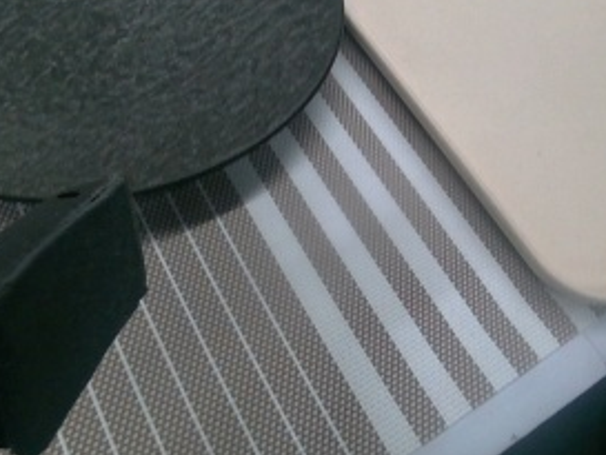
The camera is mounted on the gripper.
How far apart, point to point, are the plate seen at [89, 63] and the placemat seen at [269, 360] in cm? Return JSON. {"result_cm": 14.7}
Depth to the placemat seen at [269, 360], please. (Unit: cm) Return JSON. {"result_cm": 17.1}
What's the depth of the plate seen at [89, 63] in this frame in cm? Return JSON. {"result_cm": 21.4}
Compare the depth of point [440, 116] and point [276, 334]. Which is farther? Return JSON. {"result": "point [440, 116]"}
How far into the scene is point [165, 336], counting from the camera in cm? Return JSON. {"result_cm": 17.4}
Could you tell me how far apart point [32, 276] and point [491, 238] really are in cm? Return JSON. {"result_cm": 17.3}
How much farther from the camera is point [491, 238] than point [32, 276] in cm? Return JSON. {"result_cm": 13.1}
